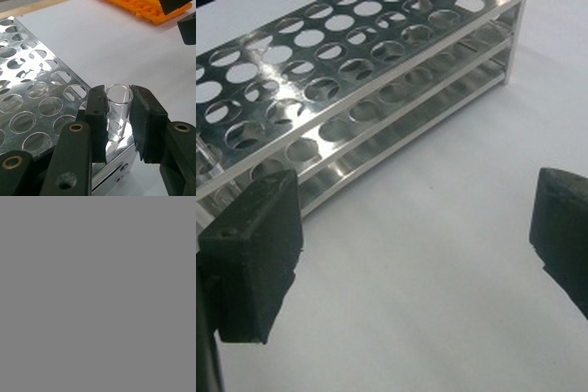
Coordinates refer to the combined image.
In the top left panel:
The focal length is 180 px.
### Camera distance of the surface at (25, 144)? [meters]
roughly 0.121 meters

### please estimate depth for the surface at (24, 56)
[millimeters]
roughly 184 millimeters

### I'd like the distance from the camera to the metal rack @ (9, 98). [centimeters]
roughly 14.7 centimeters

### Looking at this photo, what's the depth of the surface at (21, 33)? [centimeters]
roughly 21.7 centimeters

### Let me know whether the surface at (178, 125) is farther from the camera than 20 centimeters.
no

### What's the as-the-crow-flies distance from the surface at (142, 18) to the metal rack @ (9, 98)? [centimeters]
roughly 35.3 centimeters

